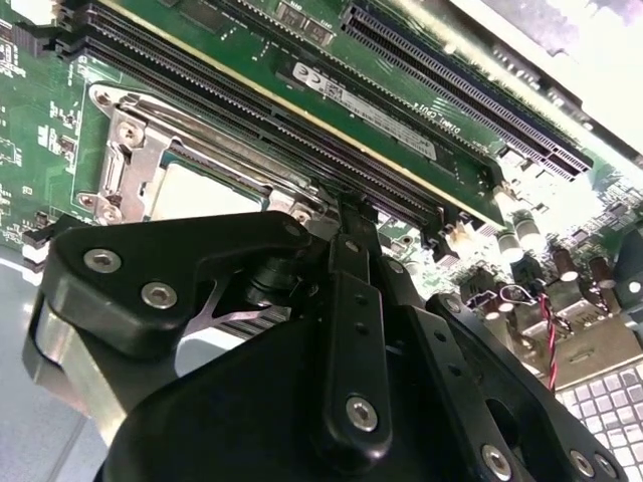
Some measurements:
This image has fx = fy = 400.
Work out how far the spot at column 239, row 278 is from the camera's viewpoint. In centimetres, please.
10.8 centimetres
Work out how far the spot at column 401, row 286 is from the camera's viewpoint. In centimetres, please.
11.8 centimetres
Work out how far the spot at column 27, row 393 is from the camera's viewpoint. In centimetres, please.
17.6 centimetres
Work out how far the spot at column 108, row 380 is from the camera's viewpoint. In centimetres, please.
6.6 centimetres
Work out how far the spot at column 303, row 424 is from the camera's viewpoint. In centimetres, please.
6.6 centimetres
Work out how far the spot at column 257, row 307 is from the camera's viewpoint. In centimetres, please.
10.9 centimetres
